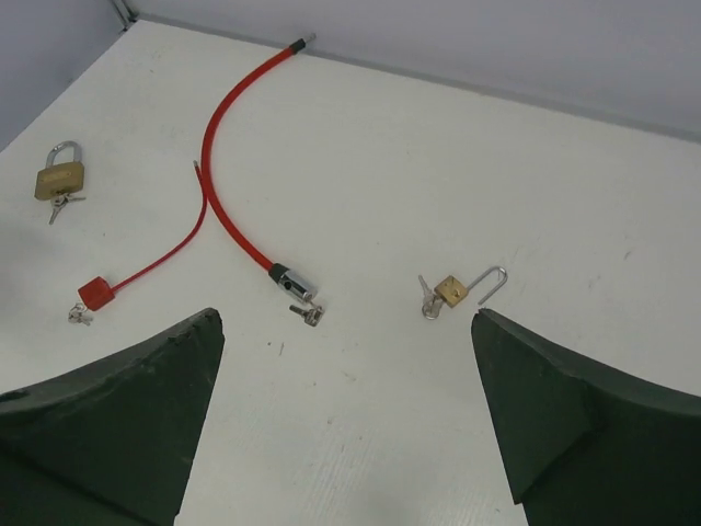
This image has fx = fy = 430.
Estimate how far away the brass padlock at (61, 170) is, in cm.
66.1
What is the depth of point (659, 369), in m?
0.430
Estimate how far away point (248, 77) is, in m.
0.703
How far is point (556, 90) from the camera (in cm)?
60.9
